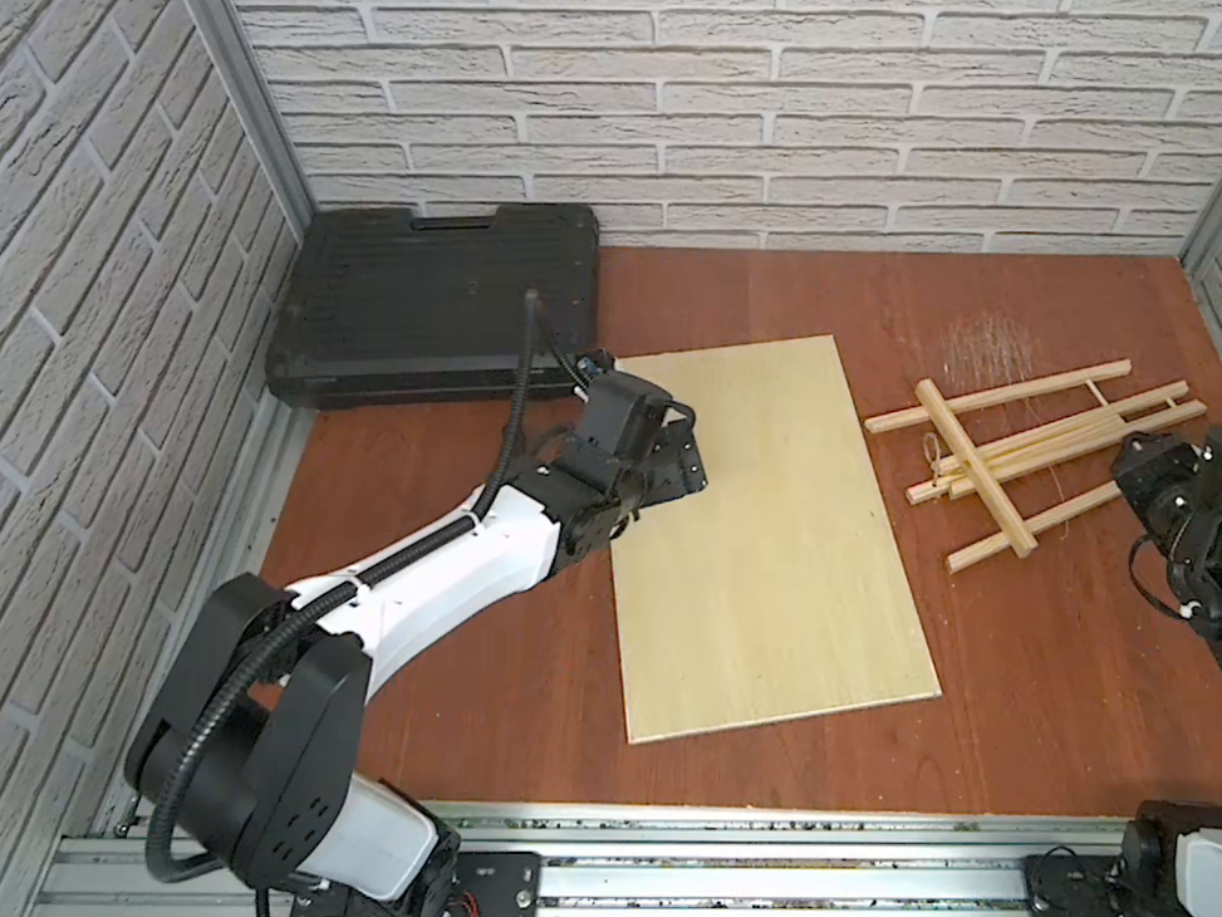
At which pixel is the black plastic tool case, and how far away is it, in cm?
(387, 309), 107.3 cm
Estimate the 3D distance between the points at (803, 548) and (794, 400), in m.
0.190
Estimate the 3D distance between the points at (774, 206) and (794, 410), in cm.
29.6
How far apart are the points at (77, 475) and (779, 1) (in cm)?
81.7
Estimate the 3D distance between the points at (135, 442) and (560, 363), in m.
0.433
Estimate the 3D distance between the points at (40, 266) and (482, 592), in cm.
49.0
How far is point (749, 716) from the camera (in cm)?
85.1
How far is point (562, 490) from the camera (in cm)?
64.3
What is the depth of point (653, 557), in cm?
96.0
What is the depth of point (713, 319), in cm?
118.0
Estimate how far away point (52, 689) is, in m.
0.763
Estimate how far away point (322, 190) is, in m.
1.181
